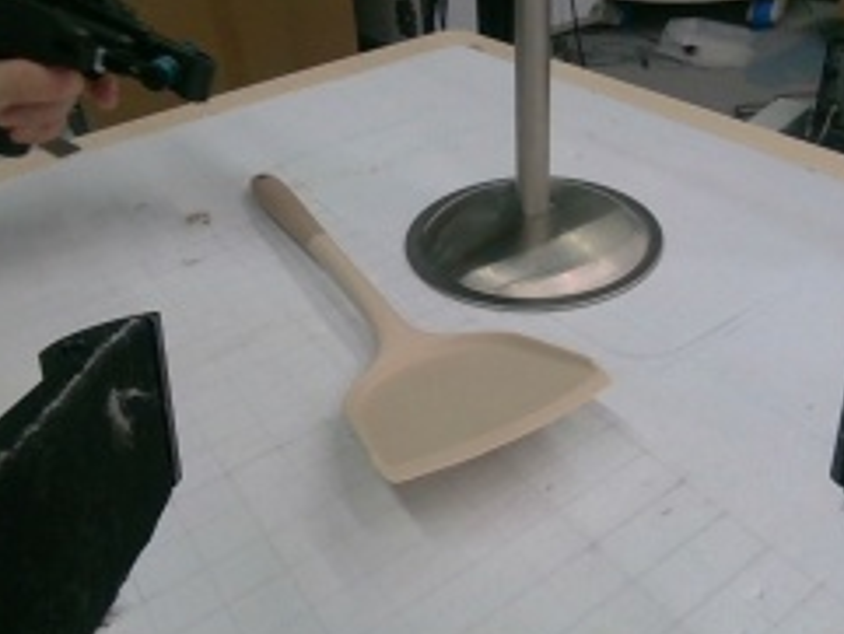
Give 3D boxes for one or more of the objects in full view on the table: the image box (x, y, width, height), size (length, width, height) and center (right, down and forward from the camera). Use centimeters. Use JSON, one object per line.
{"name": "beige spatula", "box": [252, 175, 357, 308], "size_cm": [17.3, 9.2, 3.2], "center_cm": [-0.2, 1.1, 35.3]}

